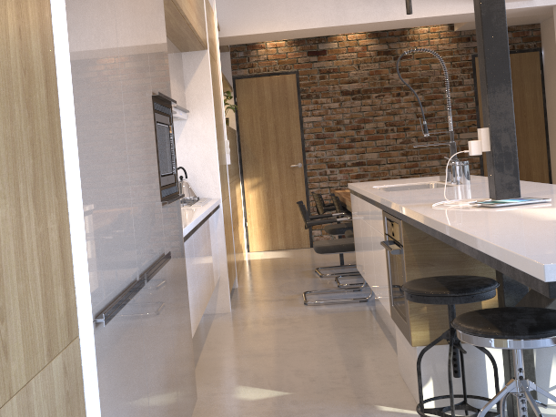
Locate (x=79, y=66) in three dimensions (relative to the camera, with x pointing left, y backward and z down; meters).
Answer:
(0.46, -1.83, -0.33)

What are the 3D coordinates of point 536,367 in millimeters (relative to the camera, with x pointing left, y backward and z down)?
(-1100, -3602, 676)

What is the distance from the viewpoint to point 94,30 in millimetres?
2021

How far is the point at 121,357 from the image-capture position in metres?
2.07

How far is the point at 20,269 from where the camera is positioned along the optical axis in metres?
1.31

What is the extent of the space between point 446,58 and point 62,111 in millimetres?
8515

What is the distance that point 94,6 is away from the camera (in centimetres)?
204

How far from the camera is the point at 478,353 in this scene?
3.60 meters

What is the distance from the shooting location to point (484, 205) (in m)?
3.05

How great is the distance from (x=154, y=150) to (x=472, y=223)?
3.72ft

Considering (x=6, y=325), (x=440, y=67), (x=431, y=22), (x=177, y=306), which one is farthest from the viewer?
(x=440, y=67)

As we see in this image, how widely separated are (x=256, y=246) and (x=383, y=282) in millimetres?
5438

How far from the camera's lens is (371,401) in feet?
12.5

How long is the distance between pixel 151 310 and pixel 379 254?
215 centimetres

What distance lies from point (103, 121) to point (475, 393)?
7.44 ft

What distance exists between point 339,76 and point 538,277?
8148mm

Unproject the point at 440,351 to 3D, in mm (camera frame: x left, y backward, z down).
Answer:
(-699, -3596, 616)

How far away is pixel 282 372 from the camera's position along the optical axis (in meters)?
4.38

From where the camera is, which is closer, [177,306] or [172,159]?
[177,306]

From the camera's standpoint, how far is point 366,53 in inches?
380

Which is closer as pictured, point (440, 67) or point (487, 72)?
point (487, 72)

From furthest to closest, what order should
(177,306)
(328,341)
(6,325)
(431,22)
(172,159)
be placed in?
(431,22) → (328,341) → (172,159) → (177,306) → (6,325)

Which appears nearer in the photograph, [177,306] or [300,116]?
[177,306]
